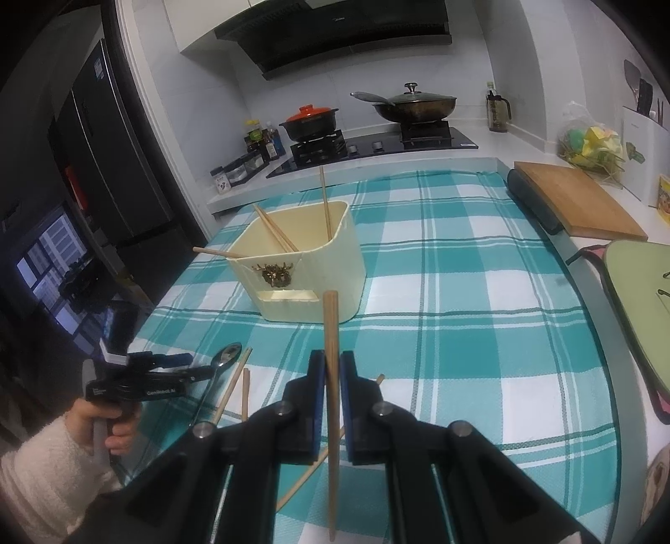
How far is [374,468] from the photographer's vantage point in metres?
0.201

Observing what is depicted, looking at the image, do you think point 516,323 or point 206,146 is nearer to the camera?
point 516,323

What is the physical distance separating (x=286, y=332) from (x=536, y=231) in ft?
1.622

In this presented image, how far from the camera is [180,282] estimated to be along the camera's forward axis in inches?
23.14

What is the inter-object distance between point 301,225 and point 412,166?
17.45 inches

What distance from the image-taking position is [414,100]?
2.071 ft

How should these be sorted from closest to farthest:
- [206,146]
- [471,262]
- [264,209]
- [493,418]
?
[493,418] → [471,262] → [264,209] → [206,146]

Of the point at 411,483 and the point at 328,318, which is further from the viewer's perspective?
the point at 328,318

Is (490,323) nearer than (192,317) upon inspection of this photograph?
Yes

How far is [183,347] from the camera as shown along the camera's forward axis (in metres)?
0.402

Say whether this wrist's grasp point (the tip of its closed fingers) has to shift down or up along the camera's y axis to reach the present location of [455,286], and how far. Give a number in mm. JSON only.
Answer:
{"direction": "up", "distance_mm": 40}

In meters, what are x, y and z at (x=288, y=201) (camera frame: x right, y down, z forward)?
(-0.131, -0.275, 0.761)

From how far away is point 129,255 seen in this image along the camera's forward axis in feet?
4.002

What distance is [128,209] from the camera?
3.127 ft

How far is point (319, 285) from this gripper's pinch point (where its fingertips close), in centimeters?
18.2

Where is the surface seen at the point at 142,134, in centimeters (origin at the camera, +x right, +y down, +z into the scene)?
(-69.9, -57.7, 63.3)

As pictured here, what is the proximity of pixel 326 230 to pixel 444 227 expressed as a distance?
9.24 inches

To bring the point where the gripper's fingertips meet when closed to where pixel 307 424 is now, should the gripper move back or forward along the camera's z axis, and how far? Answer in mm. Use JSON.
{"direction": "back", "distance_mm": 58}

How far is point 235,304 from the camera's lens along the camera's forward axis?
452mm

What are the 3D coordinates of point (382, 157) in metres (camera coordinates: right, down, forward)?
(0.160, -0.400, 0.699)

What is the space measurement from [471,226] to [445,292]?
0.624 ft

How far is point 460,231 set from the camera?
42.6cm

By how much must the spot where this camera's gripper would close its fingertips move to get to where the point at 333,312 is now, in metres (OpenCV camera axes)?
(0.000, -0.024, 0.006)

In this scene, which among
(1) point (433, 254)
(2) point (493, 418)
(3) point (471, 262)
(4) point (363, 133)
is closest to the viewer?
(2) point (493, 418)

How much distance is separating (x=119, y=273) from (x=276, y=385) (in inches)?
85.23

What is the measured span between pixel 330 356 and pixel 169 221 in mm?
1125

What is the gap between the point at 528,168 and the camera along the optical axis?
402mm
